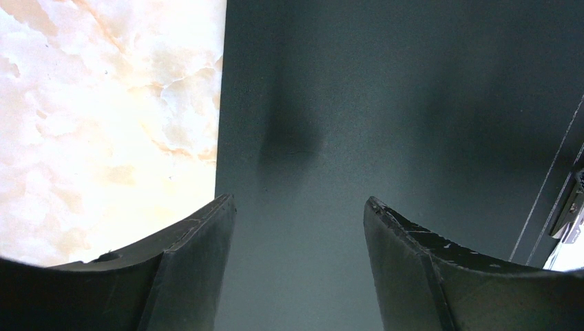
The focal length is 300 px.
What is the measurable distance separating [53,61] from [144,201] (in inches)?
3.47

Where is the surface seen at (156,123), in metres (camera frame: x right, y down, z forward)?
(-0.080, -0.024, 0.168)

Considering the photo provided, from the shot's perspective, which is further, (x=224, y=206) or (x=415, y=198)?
(x=415, y=198)

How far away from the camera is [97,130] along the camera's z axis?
16.5cm

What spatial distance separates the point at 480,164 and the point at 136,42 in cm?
22.8

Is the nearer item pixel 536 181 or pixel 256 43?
pixel 256 43

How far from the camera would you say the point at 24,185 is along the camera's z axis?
0.170 meters

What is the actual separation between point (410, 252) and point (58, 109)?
0.186 m

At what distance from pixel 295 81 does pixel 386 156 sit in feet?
0.254

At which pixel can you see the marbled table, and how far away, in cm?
(104, 104), 16.1 cm

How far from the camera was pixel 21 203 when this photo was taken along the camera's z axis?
17.4 centimetres

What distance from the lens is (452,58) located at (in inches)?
7.02

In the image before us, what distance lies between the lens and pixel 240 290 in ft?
0.712

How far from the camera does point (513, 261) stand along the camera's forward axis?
0.795 feet

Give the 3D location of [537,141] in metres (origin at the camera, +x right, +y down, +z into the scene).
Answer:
(0.169, -0.017, 0.206)

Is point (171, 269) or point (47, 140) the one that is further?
point (47, 140)

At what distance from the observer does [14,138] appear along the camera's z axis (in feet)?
0.528

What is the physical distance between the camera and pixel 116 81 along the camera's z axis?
0.519 feet
